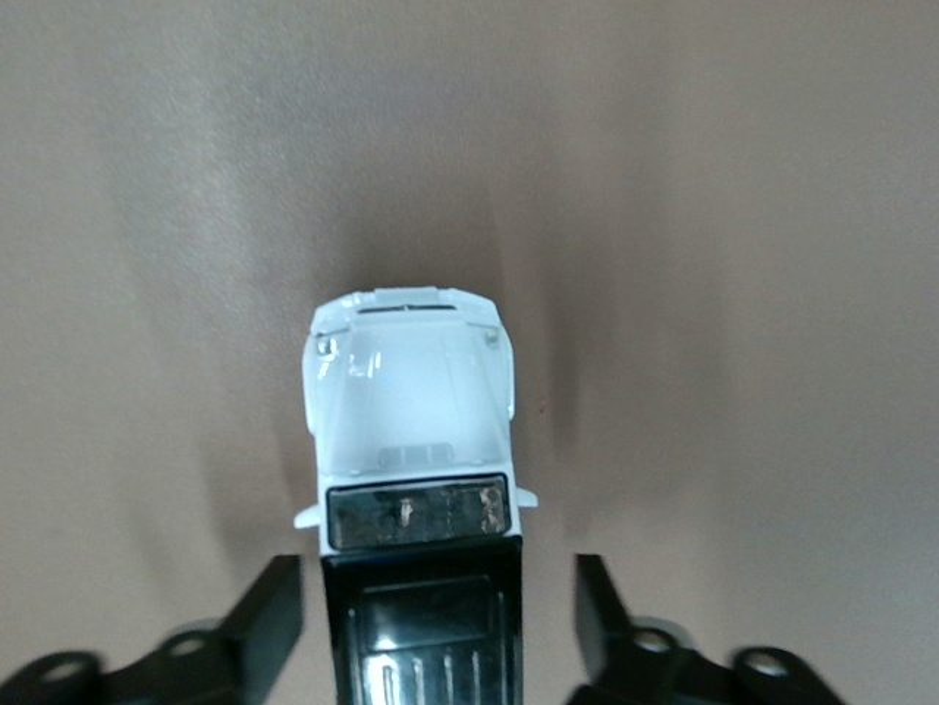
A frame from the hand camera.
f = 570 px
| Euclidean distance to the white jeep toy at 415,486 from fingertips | 5.2 cm. |
